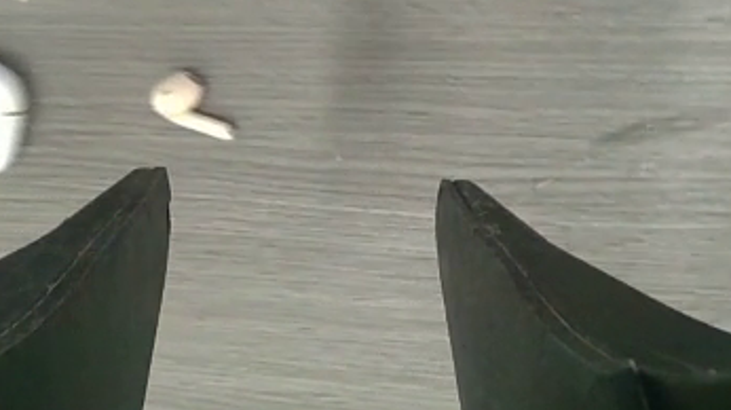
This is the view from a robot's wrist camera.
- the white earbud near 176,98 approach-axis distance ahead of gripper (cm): 10.6
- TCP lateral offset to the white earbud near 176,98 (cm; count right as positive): -4.6
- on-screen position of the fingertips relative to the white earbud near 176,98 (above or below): below
